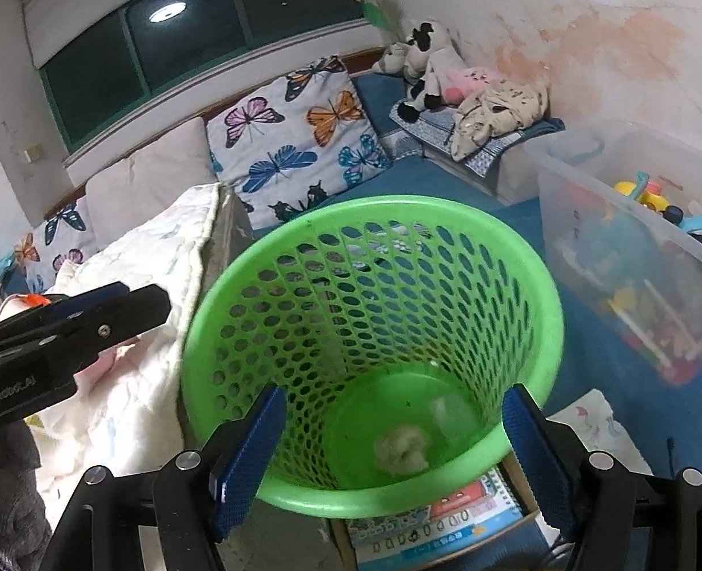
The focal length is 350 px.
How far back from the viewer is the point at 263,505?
20.7 cm

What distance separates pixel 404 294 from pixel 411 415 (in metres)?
0.15

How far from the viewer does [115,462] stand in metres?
0.19

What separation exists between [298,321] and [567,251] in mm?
445

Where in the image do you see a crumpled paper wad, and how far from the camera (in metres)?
(401, 445), 0.358 metres

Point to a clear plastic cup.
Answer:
(451, 411)

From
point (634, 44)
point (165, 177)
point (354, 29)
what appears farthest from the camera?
point (354, 29)

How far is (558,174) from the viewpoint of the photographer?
416mm

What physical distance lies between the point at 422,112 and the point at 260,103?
1.822 feet

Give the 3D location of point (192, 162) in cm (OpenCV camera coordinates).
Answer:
(-56.0, -42.6, 109.1)

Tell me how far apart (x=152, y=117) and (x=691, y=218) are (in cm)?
228.1

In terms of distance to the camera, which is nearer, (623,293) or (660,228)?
(660,228)

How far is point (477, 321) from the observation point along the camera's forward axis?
1.064 feet

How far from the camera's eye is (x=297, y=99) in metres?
1.07

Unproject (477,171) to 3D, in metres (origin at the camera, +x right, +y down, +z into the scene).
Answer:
(0.308, -0.288, 0.809)

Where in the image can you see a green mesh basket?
[534,294]

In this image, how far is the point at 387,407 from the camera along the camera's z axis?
0.43 m

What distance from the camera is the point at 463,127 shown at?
808 millimetres

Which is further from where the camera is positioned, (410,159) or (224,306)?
(410,159)

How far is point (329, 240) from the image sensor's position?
34.3 cm
